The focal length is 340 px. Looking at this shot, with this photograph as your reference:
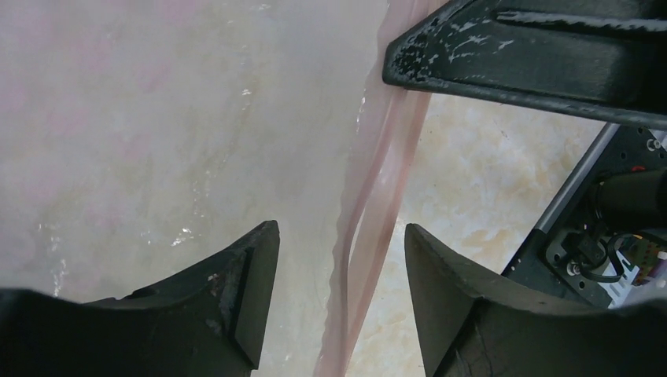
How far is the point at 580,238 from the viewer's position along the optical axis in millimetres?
332

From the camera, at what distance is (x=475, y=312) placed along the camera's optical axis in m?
0.071

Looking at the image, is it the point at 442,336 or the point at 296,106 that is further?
the point at 296,106

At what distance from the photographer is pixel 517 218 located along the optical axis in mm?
326

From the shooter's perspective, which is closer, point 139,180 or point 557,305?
point 557,305

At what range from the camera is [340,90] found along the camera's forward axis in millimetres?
284

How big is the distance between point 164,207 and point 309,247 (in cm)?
11.0

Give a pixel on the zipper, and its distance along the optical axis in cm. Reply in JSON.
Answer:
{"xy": [379, 184], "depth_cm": 28.9}

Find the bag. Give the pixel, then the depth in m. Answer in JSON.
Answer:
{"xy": [189, 102], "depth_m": 0.251}

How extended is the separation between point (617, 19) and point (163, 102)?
25.7 centimetres

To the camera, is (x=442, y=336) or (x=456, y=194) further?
(x=456, y=194)

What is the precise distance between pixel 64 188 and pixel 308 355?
0.690 ft

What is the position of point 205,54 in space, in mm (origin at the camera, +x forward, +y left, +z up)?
(256, 101, 102)

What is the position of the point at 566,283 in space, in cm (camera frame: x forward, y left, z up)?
(32.7, -22.1, -9.3)

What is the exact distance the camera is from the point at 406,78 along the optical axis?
0.108 metres

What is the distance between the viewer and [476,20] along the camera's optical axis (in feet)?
0.323

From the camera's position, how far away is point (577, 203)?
0.338m

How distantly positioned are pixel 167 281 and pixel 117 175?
0.190 m

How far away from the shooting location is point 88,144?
23.1 centimetres
